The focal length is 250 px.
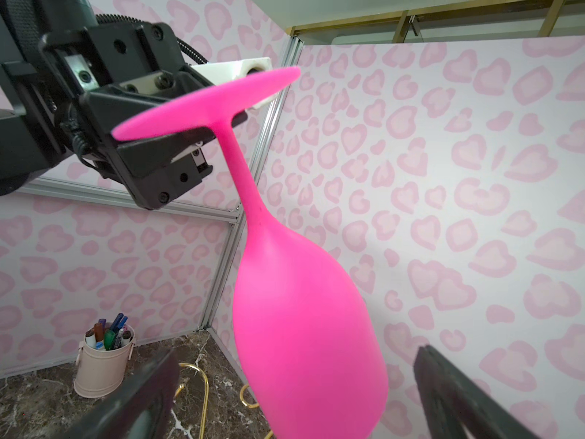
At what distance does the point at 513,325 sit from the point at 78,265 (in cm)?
90.9

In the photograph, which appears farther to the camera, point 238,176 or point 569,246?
point 569,246

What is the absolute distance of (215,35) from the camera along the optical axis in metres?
0.63

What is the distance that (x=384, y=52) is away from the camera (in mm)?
597

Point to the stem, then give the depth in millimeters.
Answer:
[241,178], 109 millimeters

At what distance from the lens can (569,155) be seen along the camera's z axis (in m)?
0.38

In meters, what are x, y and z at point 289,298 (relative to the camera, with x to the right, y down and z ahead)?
(-0.001, 0.036, 0.118)

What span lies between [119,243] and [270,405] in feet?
2.24

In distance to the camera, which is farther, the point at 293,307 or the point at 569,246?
the point at 569,246

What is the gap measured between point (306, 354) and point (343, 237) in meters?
0.51

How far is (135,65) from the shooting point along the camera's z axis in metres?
0.16

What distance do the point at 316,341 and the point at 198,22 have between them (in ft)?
2.40

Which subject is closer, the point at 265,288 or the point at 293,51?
the point at 265,288

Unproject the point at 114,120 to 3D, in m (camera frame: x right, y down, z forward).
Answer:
(-0.097, -0.050, 0.136)

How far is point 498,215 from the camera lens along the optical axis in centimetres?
42.7

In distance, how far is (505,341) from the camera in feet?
1.31

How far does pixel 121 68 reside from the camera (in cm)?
15.6

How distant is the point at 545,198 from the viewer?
39.1 cm
